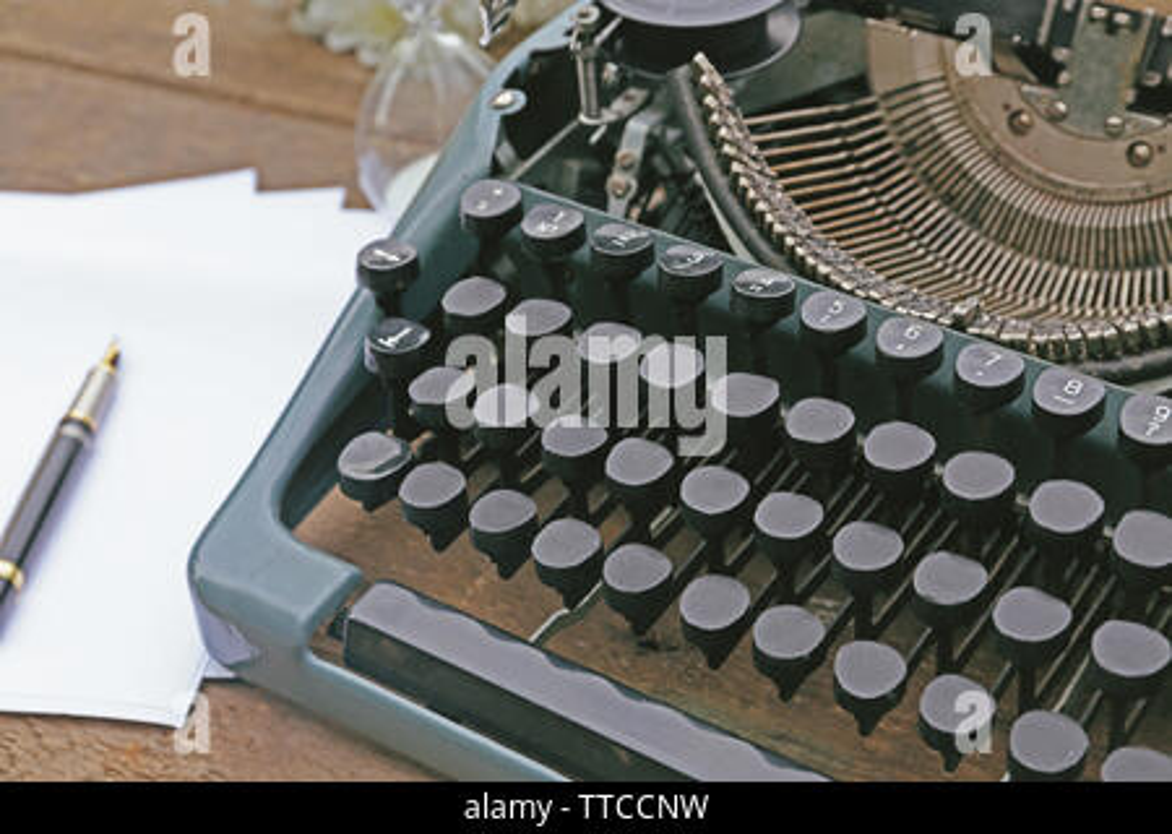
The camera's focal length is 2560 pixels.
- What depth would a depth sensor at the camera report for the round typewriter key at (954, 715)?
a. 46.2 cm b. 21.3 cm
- a
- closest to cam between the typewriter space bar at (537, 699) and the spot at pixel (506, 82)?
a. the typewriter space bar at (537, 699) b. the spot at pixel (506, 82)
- a
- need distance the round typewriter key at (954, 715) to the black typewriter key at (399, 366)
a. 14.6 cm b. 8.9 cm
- a
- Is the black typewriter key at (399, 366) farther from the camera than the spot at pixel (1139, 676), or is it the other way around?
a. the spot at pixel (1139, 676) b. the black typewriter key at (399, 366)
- b
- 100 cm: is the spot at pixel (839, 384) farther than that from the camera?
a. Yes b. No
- b
